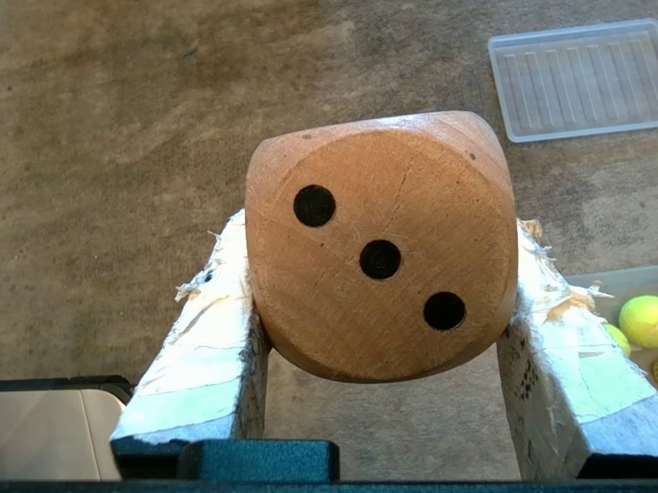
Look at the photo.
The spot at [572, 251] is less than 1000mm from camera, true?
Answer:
yes
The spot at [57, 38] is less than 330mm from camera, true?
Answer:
no
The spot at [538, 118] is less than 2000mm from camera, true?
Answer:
yes
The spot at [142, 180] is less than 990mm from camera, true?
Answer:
yes
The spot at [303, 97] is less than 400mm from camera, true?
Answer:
no
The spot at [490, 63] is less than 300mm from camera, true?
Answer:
no
